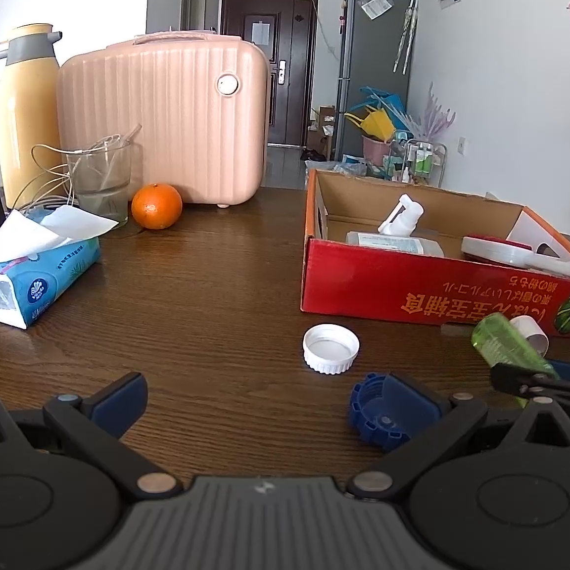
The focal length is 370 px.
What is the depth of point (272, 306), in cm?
32.7
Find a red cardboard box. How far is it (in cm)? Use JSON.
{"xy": [346, 279], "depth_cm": 29.3}
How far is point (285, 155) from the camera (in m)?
4.13
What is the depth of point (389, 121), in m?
2.31
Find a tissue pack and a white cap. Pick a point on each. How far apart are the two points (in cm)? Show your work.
Tissue pack: pixel (11, 292), depth ≈ 25.1 cm
White cap: pixel (330, 346), depth ≈ 26.9 cm
Offset in the image plane ≈ 25.9 cm
Depth offset = 26.9 − 25.1 = 1.8 cm
Straight-line distance = √(offset in the image plane² + depth offset²) = √(25.9² + 1.8²) = 26.0 cm
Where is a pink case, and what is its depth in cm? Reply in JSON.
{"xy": [200, 140], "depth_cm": 45.3}
